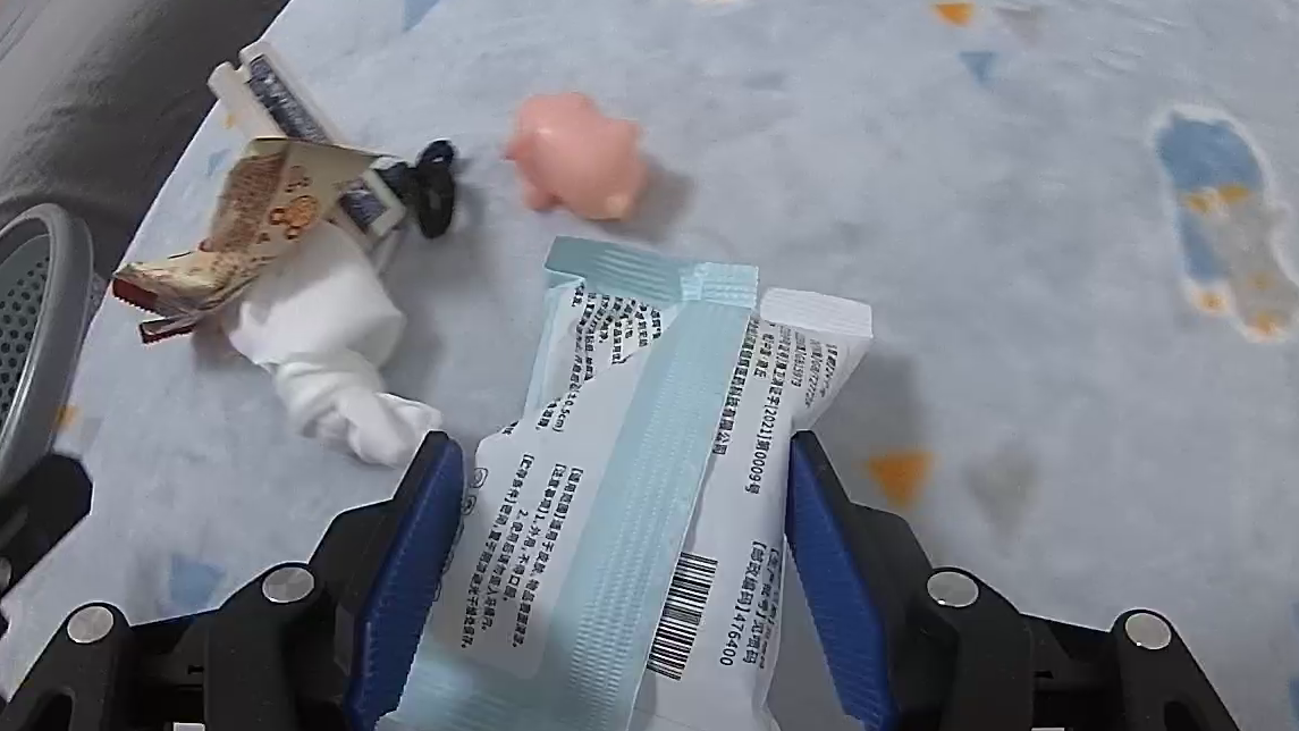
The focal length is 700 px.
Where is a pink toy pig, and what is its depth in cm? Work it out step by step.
Position in the image: (580, 159)
Opposite edges: (510, 142), (647, 167)
Size in the image = sqrt((647 - 510)^2 + (167 - 142)^2) = 139 px
Actual size ≈ 4.3 cm
Depth = focal length * actual size / size in the image = 700 * 4.3 / 139 = 21.7 cm
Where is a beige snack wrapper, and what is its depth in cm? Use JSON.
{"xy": [284, 185], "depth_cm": 19.2}
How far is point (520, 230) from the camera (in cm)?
22.7
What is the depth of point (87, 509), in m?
0.128
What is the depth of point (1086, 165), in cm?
18.0
